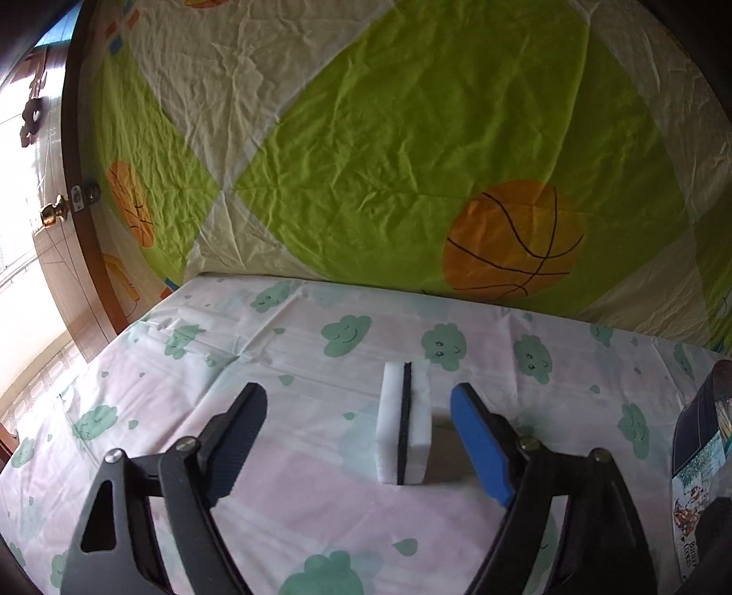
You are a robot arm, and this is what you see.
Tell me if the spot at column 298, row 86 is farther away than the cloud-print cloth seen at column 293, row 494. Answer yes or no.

yes

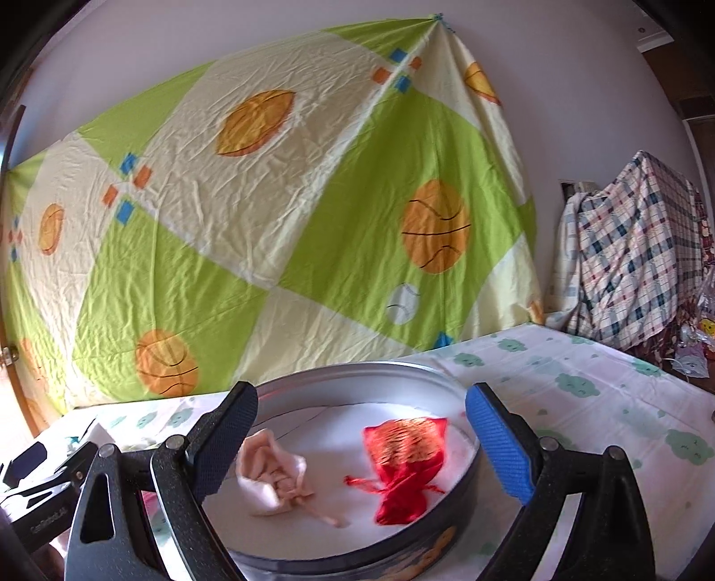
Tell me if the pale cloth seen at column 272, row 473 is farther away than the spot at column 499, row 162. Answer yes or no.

no

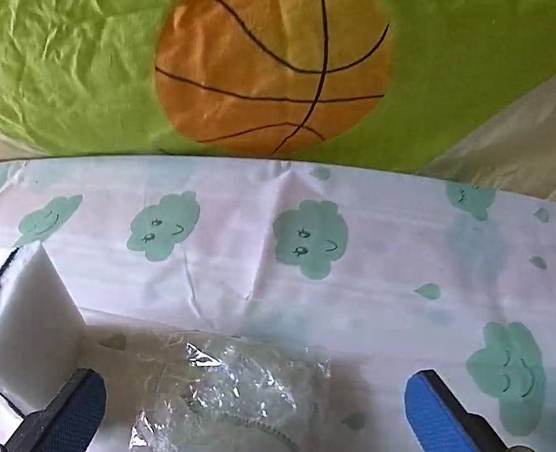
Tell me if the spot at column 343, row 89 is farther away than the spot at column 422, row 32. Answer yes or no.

yes

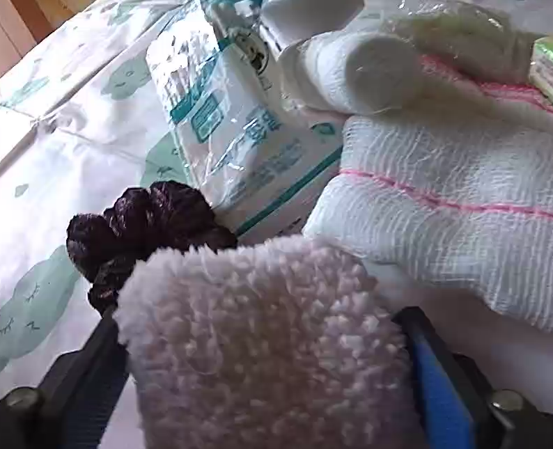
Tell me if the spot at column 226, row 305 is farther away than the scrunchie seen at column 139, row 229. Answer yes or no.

no

